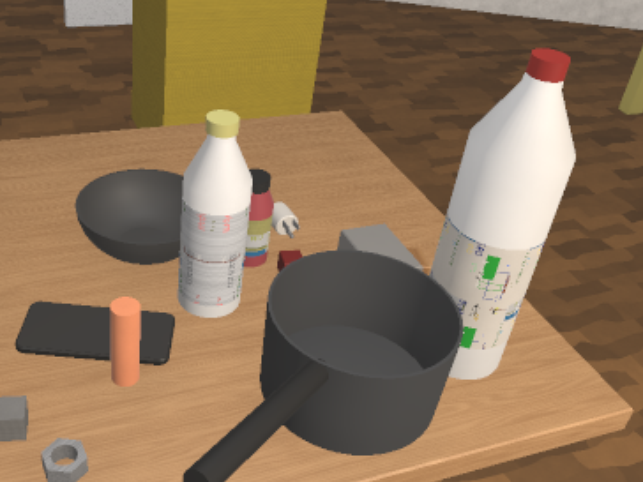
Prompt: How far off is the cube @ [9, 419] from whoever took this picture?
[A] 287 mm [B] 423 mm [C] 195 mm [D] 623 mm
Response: [D] 623 mm

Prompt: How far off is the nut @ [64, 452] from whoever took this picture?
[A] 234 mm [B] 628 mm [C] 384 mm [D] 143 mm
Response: [B] 628 mm

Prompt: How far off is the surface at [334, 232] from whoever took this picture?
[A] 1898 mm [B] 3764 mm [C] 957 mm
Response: [C] 957 mm

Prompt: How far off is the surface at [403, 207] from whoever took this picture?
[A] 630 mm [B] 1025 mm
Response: [B] 1025 mm

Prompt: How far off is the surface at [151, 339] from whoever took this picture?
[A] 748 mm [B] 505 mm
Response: [A] 748 mm

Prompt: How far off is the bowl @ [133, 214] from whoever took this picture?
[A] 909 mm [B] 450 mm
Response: [A] 909 mm

